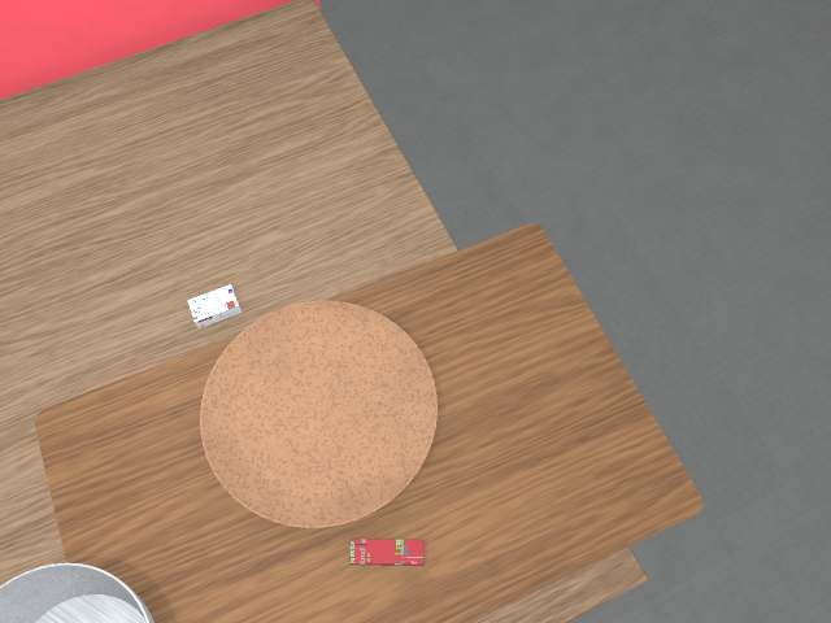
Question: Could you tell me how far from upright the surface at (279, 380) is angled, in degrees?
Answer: 90 degrees.

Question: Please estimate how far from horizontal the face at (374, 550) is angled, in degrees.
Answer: 0 degrees.

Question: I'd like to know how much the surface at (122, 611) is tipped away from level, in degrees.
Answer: 0 degrees.

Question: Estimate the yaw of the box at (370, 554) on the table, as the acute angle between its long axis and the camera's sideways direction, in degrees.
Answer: 1 degree.

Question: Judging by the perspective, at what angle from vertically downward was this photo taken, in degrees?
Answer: 25 degrees.

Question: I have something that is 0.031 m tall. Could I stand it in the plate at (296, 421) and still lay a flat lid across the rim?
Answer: No.

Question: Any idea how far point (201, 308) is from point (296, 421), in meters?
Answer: 0.175 m.

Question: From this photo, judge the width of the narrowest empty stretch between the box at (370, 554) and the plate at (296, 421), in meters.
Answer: 0.017 m.

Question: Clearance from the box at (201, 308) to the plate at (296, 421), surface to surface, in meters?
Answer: 0.032 m.

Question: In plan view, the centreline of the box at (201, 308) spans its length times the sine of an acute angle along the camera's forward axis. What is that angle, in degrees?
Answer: 24 degrees.

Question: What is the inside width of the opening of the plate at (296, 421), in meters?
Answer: 0.252 m.

